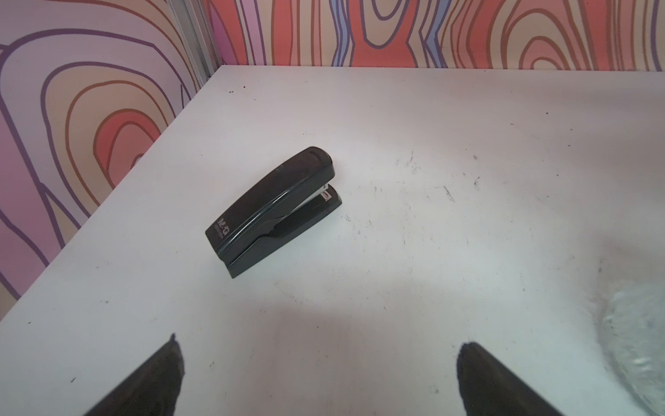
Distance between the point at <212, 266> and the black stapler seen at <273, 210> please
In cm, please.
~6.6 cm
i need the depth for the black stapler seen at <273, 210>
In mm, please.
~186 mm
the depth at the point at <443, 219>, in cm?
~22.2 cm
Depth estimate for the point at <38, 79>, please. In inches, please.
~9.1 in
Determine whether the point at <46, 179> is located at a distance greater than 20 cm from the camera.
yes
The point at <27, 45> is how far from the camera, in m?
~0.221 m
